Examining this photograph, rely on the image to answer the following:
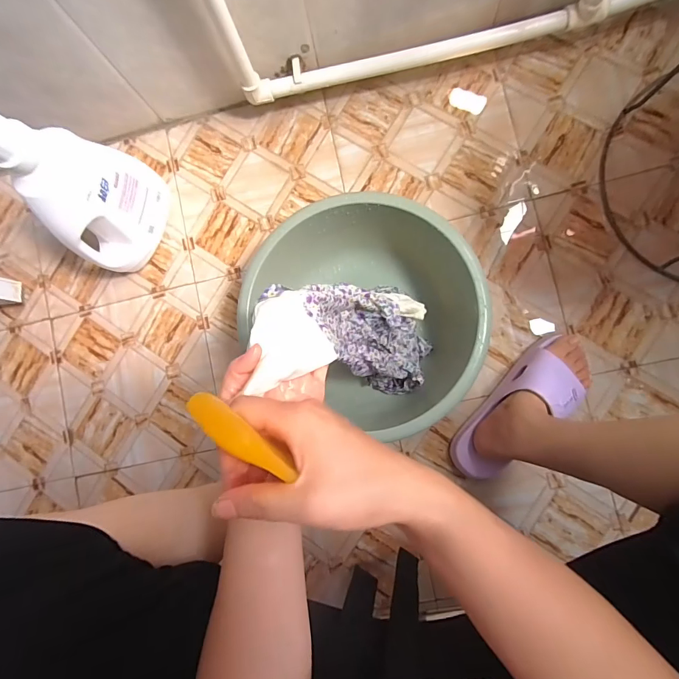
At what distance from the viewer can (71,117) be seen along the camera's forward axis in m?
0.632

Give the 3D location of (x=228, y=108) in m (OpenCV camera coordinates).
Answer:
(-0.199, -0.414, 0.670)

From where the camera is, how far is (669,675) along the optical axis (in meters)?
0.233

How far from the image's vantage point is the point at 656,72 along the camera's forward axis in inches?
23.09

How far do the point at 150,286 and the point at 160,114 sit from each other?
11.81 inches

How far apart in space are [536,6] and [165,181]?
2.207ft

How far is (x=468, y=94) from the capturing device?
624 millimetres

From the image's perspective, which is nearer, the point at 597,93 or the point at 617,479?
the point at 617,479

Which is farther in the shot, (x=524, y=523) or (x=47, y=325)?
(x=47, y=325)

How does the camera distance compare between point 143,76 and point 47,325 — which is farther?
point 47,325

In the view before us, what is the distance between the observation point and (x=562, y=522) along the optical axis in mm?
581

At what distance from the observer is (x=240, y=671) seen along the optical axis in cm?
26.0

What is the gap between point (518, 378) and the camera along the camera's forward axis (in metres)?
0.562

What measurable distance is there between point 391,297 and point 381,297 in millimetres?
25

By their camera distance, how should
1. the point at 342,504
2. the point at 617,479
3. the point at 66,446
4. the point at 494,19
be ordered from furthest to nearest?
the point at 66,446, the point at 494,19, the point at 617,479, the point at 342,504

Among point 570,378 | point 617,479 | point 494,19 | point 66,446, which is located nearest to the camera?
point 617,479

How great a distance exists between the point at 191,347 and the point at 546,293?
0.608 m

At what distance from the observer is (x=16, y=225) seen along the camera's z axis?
27.67 inches

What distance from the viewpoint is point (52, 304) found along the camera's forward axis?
70.3 centimetres

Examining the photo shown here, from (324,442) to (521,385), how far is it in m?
0.443

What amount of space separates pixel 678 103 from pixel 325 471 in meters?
0.777

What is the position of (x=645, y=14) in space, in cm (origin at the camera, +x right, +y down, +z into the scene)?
(48.3, -51.3, 59.1)

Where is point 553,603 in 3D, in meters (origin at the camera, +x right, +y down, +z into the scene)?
(0.128, 0.158, 0.223)
